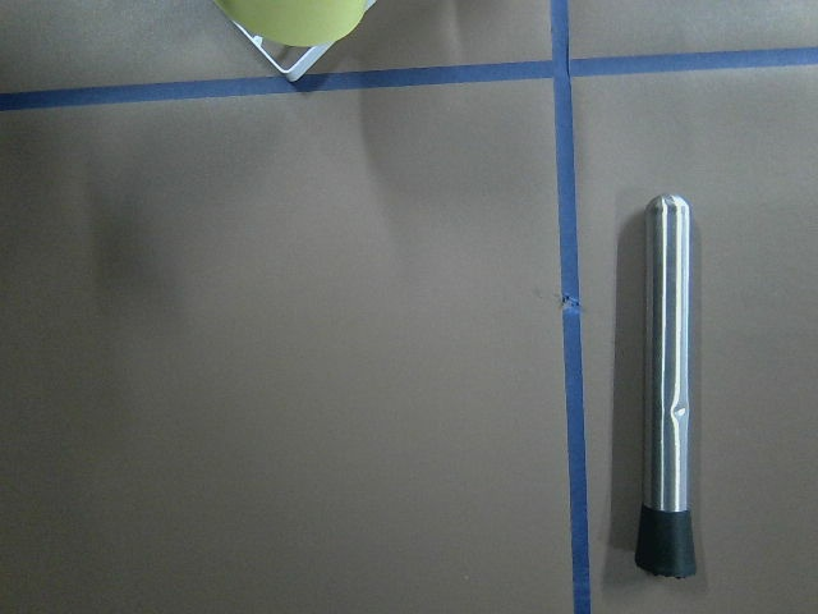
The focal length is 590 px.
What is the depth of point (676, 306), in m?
0.334
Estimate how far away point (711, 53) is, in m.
0.336
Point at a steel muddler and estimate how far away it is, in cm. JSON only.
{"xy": [666, 384], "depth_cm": 33.5}
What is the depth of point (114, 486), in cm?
35.0
